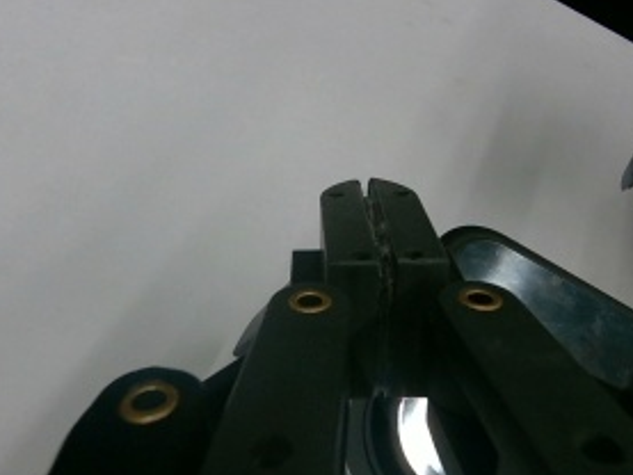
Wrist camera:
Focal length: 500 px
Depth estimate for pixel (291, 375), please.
Estimated at 0.062 m.
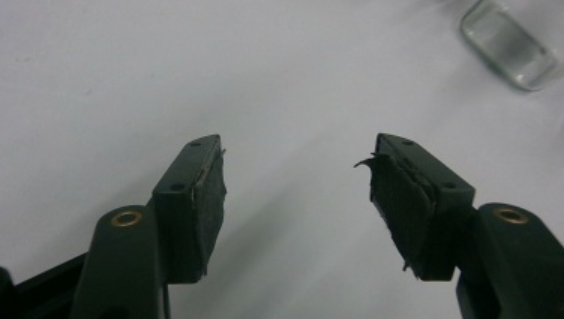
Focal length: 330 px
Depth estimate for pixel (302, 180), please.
Estimated at 0.158 m.
